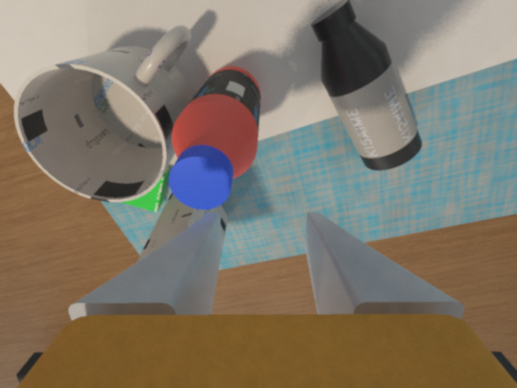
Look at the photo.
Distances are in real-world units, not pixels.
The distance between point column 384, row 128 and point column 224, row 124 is 14 cm.
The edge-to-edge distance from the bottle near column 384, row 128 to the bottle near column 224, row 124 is 5 cm.
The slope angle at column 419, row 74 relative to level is 0 degrees.
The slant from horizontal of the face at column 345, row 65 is 32 degrees.
